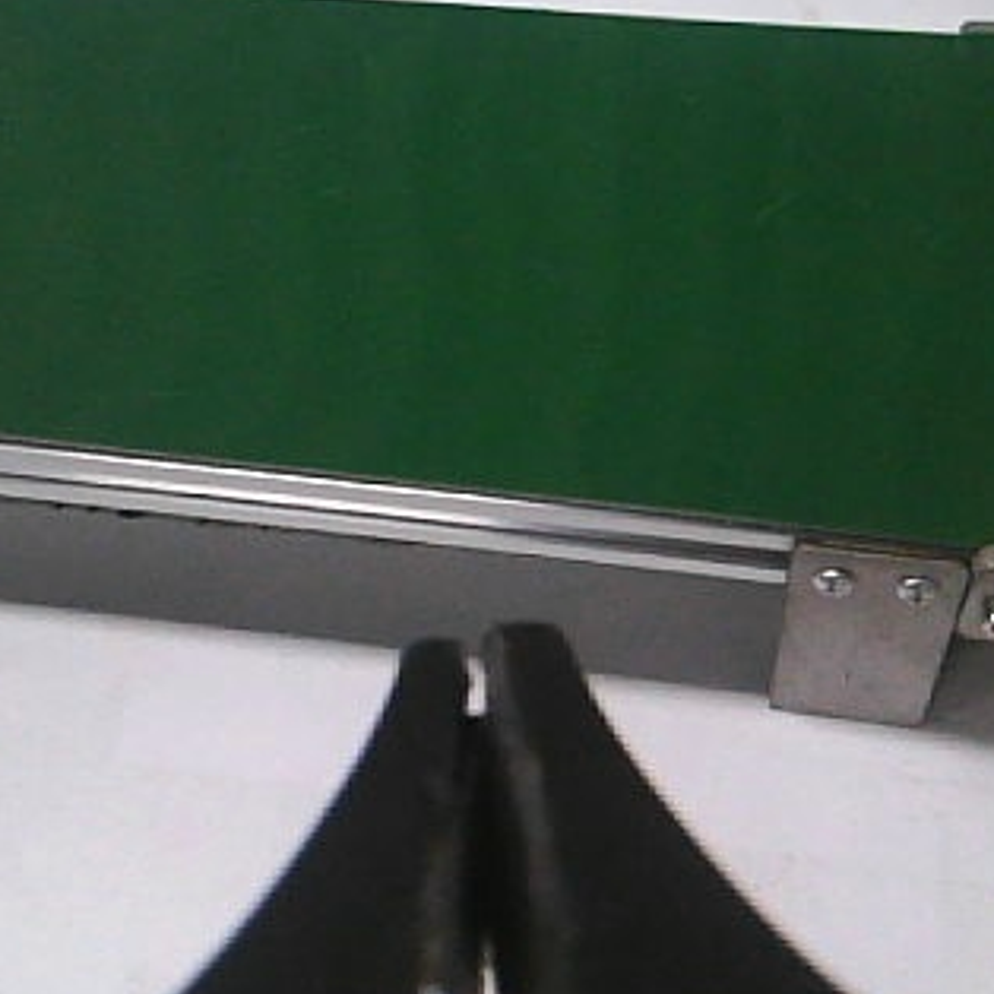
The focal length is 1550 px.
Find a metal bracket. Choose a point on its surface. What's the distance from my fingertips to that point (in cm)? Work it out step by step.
Where the fingertips would meet: pixel (498, 758), depth ~ 11.7 cm
Metal bracket: pixel (868, 631), depth ~ 31.3 cm
Ahead = object depth - fingertip depth = 31.3 - 11.7 = 19.6 cm
Right of the fingertips ~ 7.6 cm
Down from the fingertips ~ 2.7 cm
Total distance = sqrt(ahead**2 + right**2 + down**2) = sqrt(19.6**2 + 7.6**2 + 2.7**2) = 21.2 cm
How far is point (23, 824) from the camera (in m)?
0.345
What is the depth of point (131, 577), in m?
0.374
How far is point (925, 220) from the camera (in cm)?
34.6
